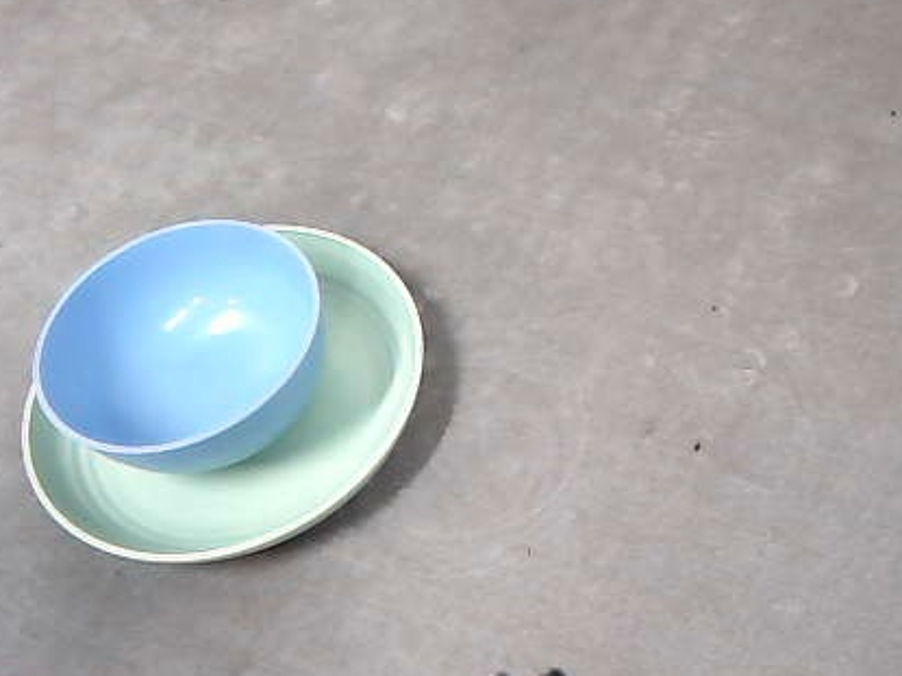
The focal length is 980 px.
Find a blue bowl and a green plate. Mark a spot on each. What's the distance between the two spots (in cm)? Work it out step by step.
Blue bowl: pixel (181, 353), depth ≈ 50.6 cm
Green plate: pixel (181, 518), depth ≈ 47.0 cm
Gap in the image plane ≈ 8.4 cm
Depth gap = 50.6 - 47.0 = 3.6 cm
Total distance = √(gap in the image plane² + depth gap²) = √(8.4² + 3.6²) = 9.1 cm
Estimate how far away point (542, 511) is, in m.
0.443
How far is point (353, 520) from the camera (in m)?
0.456
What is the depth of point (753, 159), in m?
0.538
